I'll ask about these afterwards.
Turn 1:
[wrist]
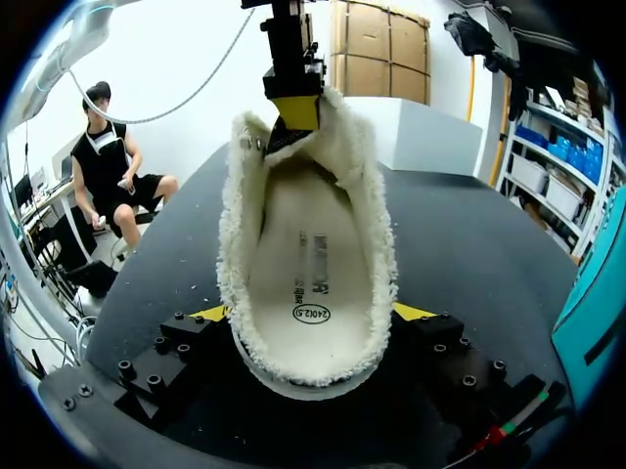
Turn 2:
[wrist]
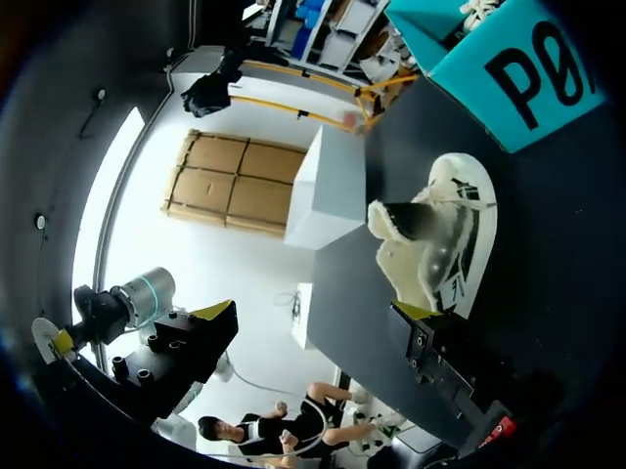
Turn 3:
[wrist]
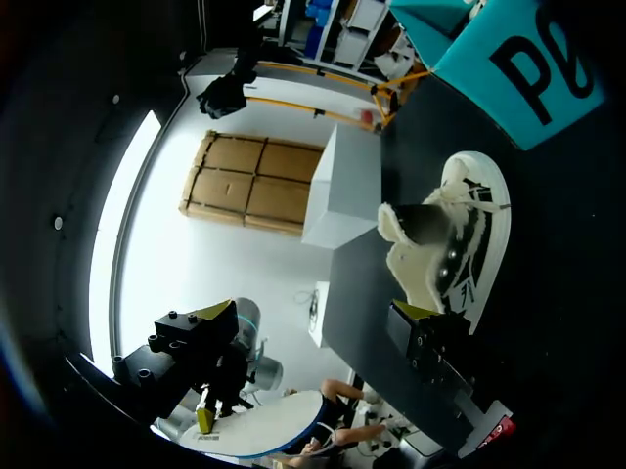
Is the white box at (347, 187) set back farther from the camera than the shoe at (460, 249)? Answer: yes
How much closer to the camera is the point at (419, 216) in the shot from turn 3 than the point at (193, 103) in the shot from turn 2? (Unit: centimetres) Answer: 94.3 cm
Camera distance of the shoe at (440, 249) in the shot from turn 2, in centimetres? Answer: 17.0 cm
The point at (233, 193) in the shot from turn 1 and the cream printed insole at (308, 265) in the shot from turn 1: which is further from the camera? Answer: the cream printed insole at (308, 265) in the shot from turn 1
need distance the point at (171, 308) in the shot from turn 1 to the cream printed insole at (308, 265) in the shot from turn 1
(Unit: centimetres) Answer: 9.9 cm
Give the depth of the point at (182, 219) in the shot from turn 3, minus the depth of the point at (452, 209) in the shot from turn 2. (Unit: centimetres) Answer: 135.5 cm
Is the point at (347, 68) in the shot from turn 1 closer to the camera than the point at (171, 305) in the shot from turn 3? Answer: yes
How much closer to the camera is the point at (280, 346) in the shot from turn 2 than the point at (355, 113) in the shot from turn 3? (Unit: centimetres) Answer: 63.6 cm
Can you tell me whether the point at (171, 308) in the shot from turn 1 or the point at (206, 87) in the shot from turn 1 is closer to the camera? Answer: the point at (171, 308) in the shot from turn 1
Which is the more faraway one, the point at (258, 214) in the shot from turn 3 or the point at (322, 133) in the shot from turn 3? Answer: the point at (322, 133) in the shot from turn 3
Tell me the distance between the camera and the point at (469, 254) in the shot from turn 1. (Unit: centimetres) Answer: 16.6 cm
